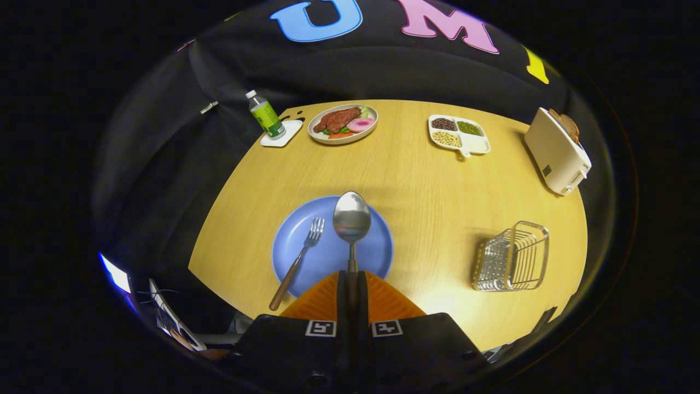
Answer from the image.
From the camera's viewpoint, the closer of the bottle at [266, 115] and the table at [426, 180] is the table.
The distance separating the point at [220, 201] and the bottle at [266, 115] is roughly 32.6 cm.
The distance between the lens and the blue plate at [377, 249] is 27.0 cm.
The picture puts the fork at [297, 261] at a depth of 26.7 cm.
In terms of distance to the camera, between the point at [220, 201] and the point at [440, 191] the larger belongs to the point at [220, 201].
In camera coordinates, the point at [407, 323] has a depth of 6.1 cm.
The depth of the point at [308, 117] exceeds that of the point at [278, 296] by 36.1 cm.
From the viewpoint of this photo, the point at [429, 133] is 41.4 cm away.
